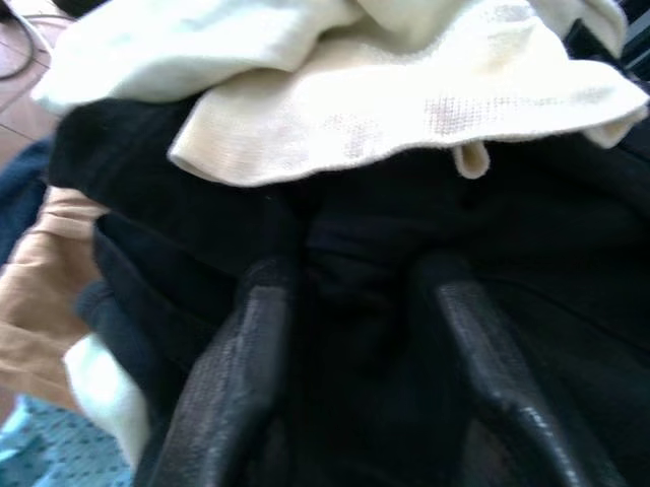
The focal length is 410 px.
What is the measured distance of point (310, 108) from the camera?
0.09 m

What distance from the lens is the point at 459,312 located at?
0.07m
